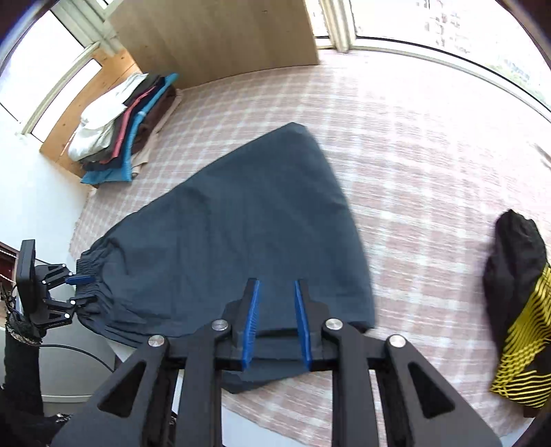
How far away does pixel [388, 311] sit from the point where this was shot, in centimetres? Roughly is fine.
It's about 18 cm away.
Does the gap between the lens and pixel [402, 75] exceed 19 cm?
Yes
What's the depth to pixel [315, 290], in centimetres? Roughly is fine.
Somewhere near 20 cm.
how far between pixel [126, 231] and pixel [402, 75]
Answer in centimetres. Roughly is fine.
Looks like 60 cm.
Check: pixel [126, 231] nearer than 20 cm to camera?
No
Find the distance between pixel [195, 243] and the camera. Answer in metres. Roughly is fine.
0.26 m.
